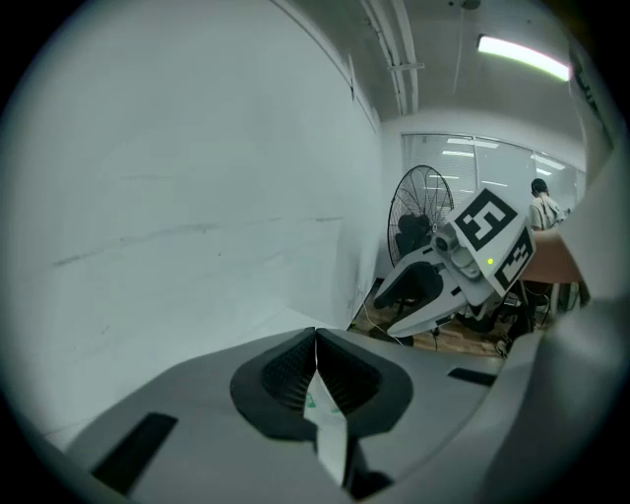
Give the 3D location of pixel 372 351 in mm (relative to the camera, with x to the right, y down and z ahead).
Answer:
(30, 51, 65)

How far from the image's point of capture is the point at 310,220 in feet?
1.96

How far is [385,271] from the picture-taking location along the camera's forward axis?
2.17 m

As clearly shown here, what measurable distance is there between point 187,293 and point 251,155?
0.37m

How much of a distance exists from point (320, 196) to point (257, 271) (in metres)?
0.42

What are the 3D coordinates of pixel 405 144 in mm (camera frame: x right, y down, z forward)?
(1292, -1552, 1653)

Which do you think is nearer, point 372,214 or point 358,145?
point 358,145

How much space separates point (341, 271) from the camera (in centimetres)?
94.8

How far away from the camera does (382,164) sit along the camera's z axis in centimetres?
180.7

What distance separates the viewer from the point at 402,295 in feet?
0.63

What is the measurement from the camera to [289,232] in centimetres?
50.5

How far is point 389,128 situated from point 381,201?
3.812ft

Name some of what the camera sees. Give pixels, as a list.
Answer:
- pack [325, 418]

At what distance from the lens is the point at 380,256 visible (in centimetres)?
215.2

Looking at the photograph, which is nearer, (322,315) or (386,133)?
(322,315)

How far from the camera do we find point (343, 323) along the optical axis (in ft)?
3.81

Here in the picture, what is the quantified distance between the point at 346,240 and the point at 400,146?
189.9 centimetres

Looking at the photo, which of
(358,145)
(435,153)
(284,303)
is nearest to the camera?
(284,303)
